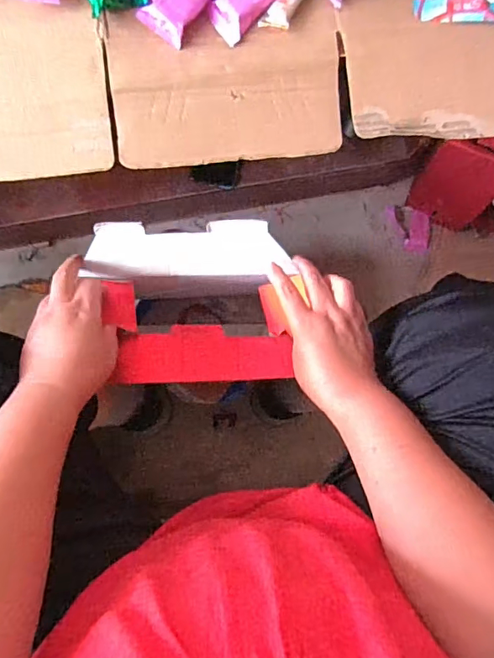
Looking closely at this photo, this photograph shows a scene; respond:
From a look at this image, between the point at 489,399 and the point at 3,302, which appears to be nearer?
the point at 489,399

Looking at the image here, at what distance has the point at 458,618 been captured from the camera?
33.1 centimetres

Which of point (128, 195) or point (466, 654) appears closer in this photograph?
point (466, 654)

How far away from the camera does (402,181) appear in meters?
0.885

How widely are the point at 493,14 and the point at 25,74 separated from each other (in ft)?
1.471

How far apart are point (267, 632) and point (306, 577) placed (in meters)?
0.056

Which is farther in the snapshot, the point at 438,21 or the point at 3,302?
the point at 3,302

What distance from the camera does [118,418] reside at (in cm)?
67.1

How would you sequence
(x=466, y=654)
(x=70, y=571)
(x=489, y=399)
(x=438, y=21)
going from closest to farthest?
(x=466, y=654) → (x=489, y=399) → (x=438, y=21) → (x=70, y=571)

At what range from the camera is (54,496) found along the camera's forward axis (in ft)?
1.251

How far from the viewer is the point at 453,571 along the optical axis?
347mm

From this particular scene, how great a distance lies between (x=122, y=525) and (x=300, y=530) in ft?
1.168

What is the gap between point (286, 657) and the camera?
264mm

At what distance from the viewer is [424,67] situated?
0.453m

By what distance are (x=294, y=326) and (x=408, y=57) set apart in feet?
0.947

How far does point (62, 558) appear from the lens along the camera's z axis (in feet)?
2.007

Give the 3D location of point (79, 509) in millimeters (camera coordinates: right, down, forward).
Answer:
(-219, 233, 633)

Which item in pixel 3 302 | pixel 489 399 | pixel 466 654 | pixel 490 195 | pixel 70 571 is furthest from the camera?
pixel 3 302

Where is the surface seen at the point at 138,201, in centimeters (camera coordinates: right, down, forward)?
(-18.5, -21.9, 78.7)

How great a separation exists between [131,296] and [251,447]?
0.326m

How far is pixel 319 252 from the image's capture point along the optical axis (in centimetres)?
92.6

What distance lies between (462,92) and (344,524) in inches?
16.84

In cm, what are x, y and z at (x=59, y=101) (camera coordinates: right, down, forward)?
(-17.6, -21.3, 42.7)
